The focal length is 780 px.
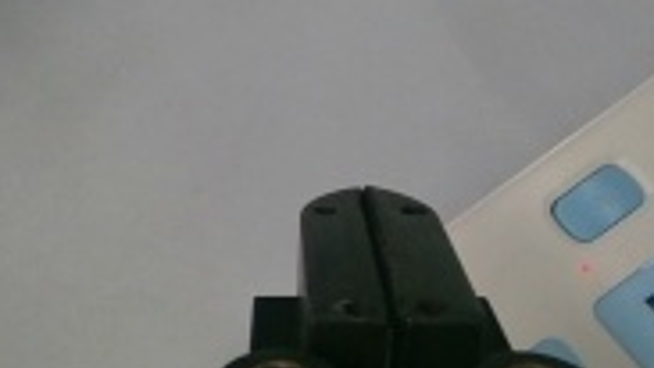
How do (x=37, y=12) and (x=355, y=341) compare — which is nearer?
(x=355, y=341)

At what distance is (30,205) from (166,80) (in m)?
0.056

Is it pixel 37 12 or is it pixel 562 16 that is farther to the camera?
pixel 37 12

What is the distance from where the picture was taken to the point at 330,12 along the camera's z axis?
0.236 metres

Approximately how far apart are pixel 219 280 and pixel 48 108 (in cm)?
8.5

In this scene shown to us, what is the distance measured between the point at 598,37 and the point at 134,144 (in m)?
0.135

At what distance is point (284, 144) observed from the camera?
21.9 centimetres

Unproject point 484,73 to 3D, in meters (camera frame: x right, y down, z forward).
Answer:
(0.043, -0.030, 0.217)

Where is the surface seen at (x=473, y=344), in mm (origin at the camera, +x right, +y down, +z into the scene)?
(14, 16, 77)

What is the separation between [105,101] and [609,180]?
0.148 meters

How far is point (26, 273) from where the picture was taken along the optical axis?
21.8 centimetres

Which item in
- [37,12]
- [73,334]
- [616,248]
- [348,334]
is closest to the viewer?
[348,334]

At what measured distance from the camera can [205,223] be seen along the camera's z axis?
0.214m

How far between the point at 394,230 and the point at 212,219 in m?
0.127

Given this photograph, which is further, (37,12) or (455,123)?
(37,12)

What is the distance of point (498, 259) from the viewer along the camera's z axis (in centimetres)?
16.5

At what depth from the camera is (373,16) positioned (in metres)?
0.232

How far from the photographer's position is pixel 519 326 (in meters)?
0.158

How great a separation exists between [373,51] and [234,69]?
4.2 centimetres

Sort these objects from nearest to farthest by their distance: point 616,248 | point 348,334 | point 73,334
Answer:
point 348,334 < point 616,248 < point 73,334

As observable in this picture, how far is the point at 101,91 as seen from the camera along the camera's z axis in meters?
0.240

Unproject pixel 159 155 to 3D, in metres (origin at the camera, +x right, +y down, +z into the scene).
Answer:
(-0.049, -0.008, 0.226)

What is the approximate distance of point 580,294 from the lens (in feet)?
0.521
